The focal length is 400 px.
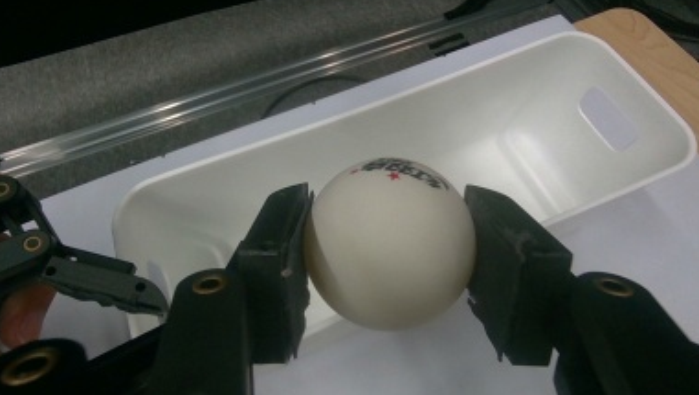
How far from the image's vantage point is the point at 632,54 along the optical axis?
1.232 ft

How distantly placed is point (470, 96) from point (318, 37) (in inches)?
44.08

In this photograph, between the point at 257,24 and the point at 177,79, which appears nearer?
the point at 177,79

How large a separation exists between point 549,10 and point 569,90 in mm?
1221

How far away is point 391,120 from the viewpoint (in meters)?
0.229

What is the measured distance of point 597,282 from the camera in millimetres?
68

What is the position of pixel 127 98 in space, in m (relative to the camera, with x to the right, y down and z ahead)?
(-0.667, -0.298, 1.182)

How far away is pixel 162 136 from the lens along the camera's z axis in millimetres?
1137

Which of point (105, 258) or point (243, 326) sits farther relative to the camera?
point (105, 258)

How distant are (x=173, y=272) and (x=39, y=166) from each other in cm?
117.4

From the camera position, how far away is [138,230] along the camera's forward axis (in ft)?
0.637

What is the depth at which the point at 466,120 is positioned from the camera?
0.902 ft

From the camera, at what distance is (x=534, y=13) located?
1.247m

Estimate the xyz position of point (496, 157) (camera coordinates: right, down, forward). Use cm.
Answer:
(11.0, -3.0, 30.0)

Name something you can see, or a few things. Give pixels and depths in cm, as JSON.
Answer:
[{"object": "white ball", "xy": [389, 250], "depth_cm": 7.5}]

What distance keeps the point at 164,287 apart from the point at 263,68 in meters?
1.107

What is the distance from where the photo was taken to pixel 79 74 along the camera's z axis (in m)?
1.219

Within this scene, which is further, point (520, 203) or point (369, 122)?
point (520, 203)
